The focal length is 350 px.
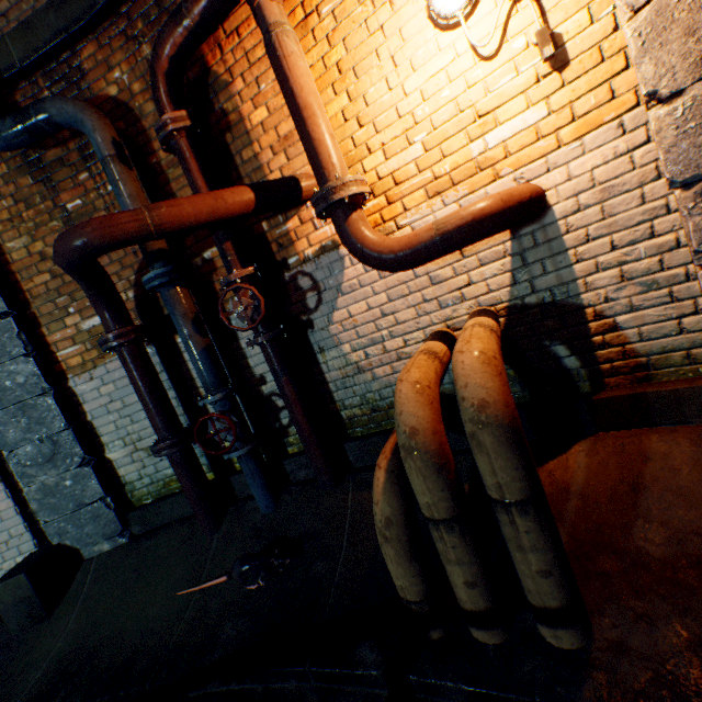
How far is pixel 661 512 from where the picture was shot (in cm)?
173

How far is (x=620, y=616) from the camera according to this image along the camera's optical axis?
4.88 feet

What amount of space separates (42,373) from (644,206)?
472cm

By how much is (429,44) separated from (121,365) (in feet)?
11.8

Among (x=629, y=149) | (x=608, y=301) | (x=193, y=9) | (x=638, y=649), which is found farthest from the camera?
(x=193, y=9)

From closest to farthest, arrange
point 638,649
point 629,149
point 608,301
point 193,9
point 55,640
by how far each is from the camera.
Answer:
point 638,649, point 629,149, point 608,301, point 193,9, point 55,640

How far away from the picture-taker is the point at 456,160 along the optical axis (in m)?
2.23

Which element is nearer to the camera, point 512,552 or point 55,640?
point 512,552

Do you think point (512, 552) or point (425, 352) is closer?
point (512, 552)

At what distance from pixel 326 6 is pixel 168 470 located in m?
4.05

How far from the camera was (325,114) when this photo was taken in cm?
219

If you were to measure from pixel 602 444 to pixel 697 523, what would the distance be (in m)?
0.54

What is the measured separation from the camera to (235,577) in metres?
2.52

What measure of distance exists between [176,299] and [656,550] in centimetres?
338

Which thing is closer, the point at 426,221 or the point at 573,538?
the point at 573,538

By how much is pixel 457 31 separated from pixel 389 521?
2.73m

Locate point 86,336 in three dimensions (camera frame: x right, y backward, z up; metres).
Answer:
(-2.56, -3.39, 0.14)

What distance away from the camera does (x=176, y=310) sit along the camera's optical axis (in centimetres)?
286

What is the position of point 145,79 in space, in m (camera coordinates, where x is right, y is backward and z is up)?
(-1.69, -2.89, 2.24)

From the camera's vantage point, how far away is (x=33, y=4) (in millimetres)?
2953

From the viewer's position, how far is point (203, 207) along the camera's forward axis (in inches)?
91.2

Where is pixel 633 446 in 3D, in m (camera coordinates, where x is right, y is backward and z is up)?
(1.61, -2.00, -0.55)

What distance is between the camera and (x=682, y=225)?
170cm
